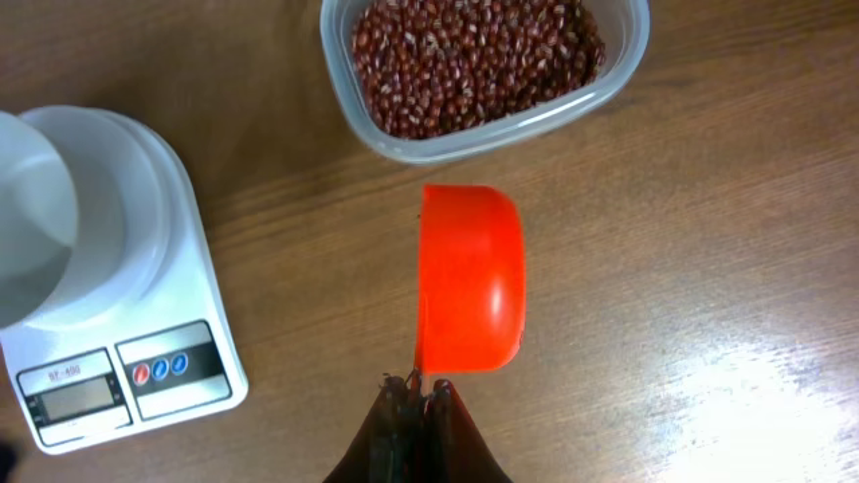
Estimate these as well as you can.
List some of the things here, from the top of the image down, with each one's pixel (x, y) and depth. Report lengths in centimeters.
clear plastic container: [623, 24], 22.2 cm
red bean: [426, 69], 24.5 cm
white bowl: [39, 222], 27.3 cm
white digital kitchen scale: [136, 337], 28.5 cm

